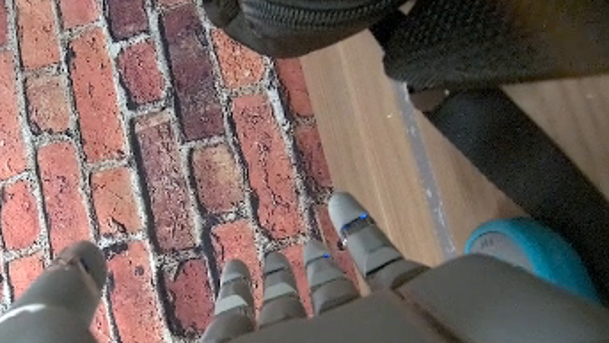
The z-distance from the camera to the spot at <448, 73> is twelve centimetres.
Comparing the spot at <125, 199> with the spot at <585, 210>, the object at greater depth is the spot at <125, 199>.
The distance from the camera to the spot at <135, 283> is forty-six centimetres.
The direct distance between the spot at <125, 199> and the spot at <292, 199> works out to twenty-two centimetres.
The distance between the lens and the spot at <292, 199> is fifty-two centimetres.
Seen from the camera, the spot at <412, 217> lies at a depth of thirty centimetres.
